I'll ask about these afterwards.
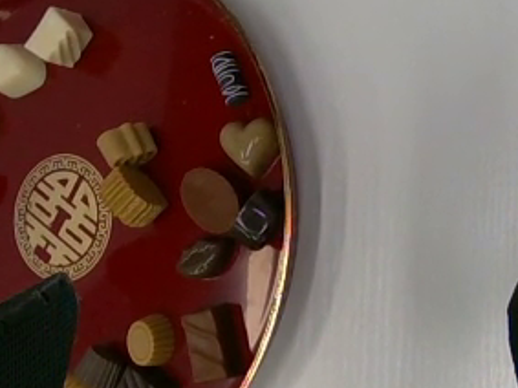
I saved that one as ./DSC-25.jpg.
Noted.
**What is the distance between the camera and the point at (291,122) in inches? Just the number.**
13.4

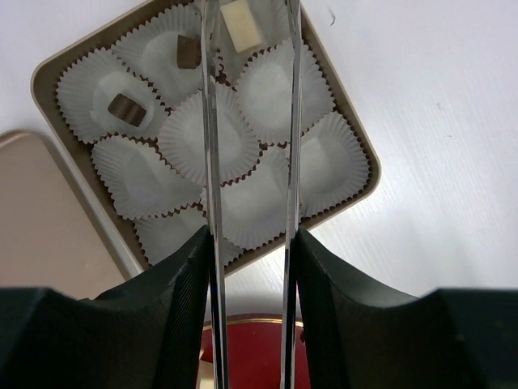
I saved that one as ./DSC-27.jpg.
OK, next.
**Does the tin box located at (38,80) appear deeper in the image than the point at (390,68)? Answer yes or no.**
No

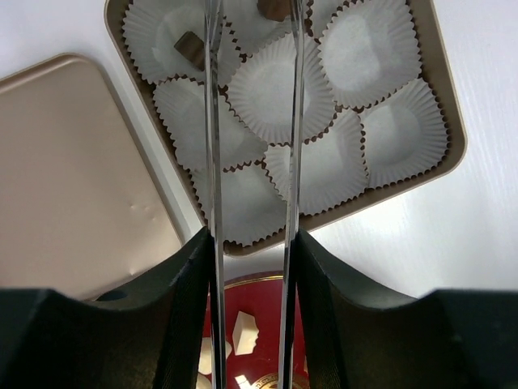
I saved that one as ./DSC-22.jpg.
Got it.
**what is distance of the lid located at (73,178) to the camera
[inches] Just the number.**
10.3

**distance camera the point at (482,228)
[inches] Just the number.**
11.1

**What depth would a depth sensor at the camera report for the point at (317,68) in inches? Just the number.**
8.6

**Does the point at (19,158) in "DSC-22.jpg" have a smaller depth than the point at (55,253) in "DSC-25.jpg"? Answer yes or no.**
Yes

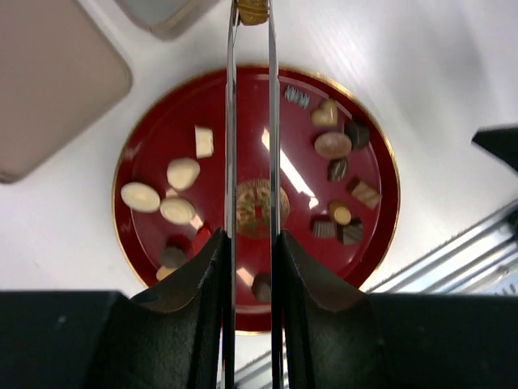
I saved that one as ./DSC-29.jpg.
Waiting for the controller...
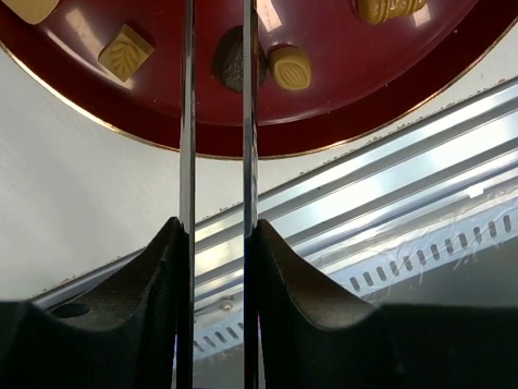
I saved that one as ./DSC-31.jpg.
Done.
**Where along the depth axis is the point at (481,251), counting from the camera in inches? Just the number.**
13.5

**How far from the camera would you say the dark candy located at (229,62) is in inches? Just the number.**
8.7

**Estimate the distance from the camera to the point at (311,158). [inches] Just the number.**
11.1

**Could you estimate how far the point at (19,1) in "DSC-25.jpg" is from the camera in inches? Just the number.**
16.8

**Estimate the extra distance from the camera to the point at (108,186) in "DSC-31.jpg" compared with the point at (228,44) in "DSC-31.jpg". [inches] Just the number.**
2.1

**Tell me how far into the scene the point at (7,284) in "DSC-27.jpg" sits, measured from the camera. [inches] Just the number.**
10.8

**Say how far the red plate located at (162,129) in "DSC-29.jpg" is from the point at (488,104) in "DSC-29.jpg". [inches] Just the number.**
13.5

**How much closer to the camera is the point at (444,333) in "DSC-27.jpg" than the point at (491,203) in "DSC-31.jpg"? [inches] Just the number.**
11.2

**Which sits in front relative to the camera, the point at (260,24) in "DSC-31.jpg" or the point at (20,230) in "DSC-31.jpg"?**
point at (260,24) in "DSC-31.jpg"

